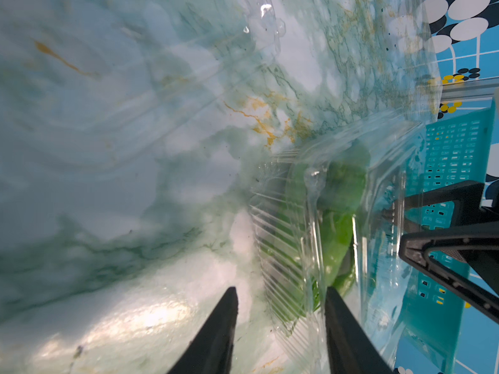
- How far off is the teal basket at pixel (457, 136) from the hand's fingertips? Measure in centimetres.
- 35.5 cm
